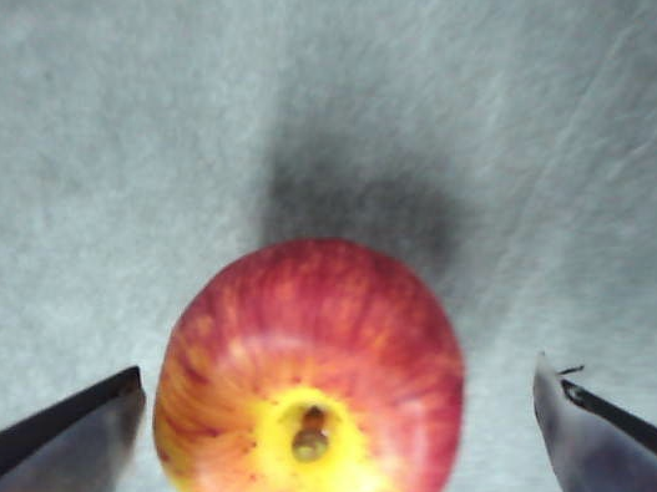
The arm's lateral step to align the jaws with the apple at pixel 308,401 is 0.7 centimeters left.
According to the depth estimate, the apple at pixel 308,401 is 11.2 centimeters from the camera.
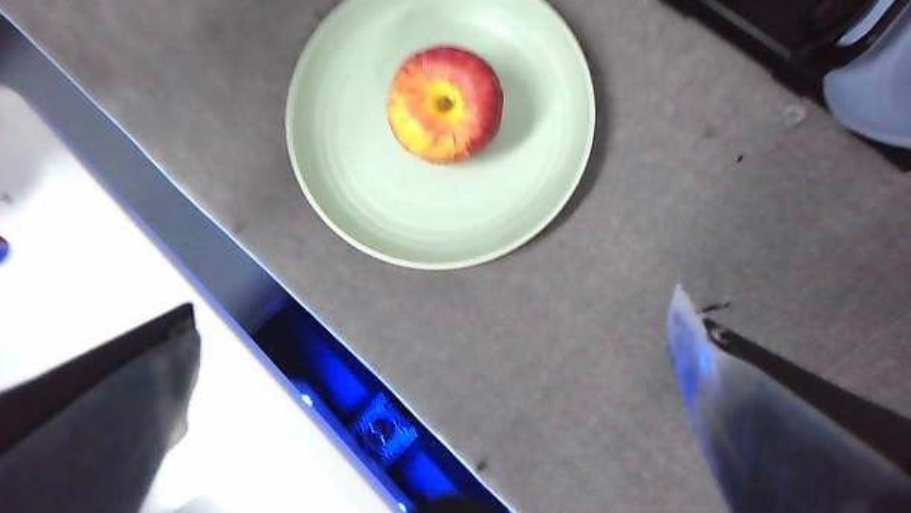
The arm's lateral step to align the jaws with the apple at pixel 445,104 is 0.3 centimeters right.
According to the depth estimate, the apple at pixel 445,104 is 39.2 centimeters from the camera.
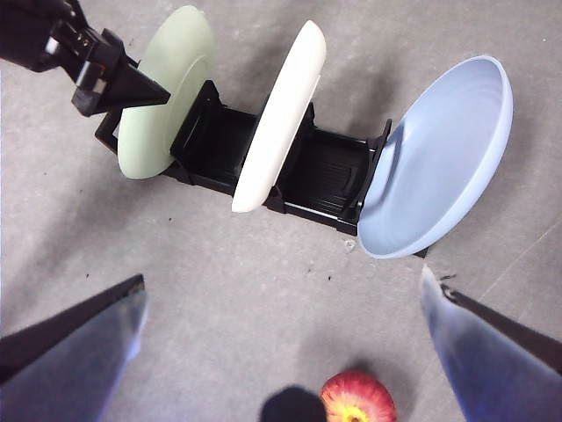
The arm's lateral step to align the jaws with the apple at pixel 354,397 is 1.2 centimeters right.
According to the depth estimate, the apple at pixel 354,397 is 7.0 centimeters from the camera.
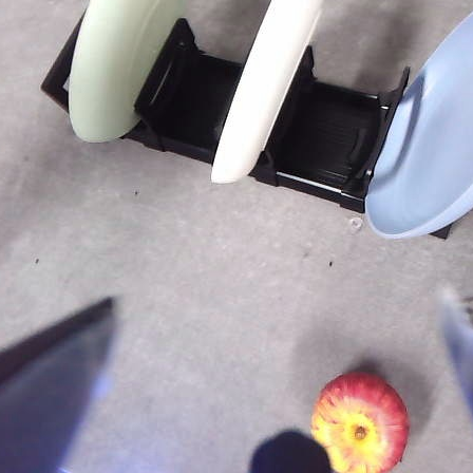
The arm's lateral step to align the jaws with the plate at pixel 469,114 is 12.7 centimeters right.
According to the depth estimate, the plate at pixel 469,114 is 32.6 centimeters from the camera.
